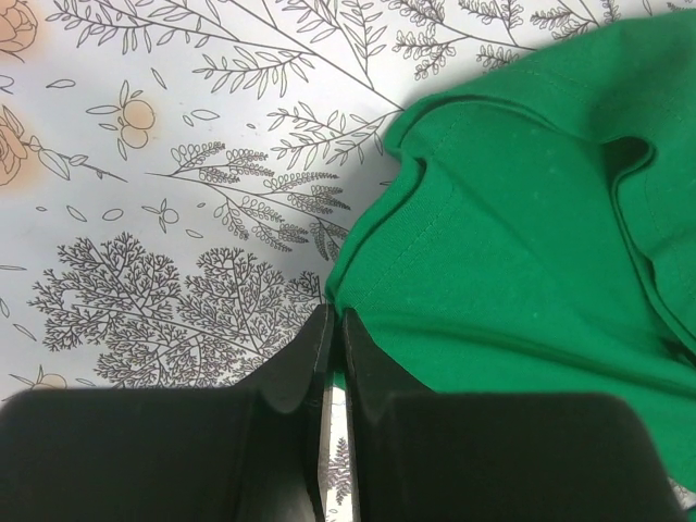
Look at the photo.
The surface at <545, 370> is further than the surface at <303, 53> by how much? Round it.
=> 5 centimeters
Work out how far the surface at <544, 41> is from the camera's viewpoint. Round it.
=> 17 centimeters
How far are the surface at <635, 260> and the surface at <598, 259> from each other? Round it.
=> 2 centimeters
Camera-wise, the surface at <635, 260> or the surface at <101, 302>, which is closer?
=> the surface at <101, 302>
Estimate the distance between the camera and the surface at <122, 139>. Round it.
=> 15 centimeters
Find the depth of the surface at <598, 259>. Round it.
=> 19 centimeters
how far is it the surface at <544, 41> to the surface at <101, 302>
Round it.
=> 20 centimeters
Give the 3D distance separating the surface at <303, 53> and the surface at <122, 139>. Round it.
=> 7 centimeters
